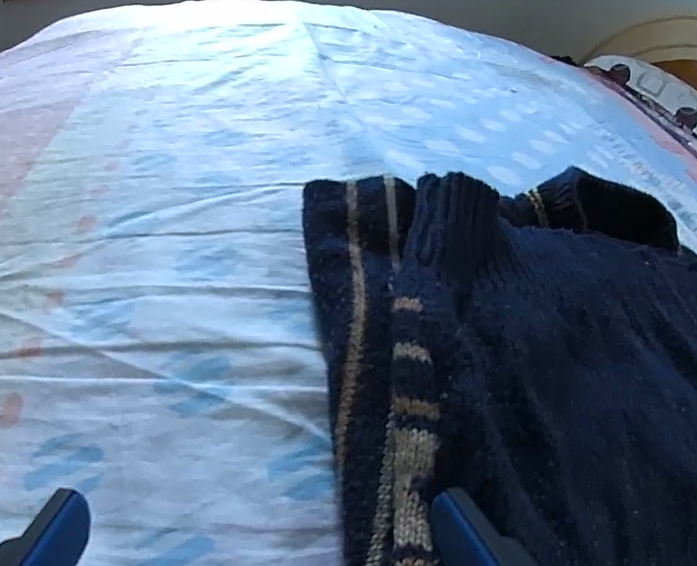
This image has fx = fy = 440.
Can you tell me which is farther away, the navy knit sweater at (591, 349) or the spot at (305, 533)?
navy knit sweater at (591, 349)
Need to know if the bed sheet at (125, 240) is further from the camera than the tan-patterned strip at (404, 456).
yes
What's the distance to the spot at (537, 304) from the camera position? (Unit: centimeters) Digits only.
17.8
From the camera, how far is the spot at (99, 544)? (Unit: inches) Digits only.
3.8
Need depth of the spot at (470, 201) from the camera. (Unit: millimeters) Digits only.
199
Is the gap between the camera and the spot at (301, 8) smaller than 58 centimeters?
no
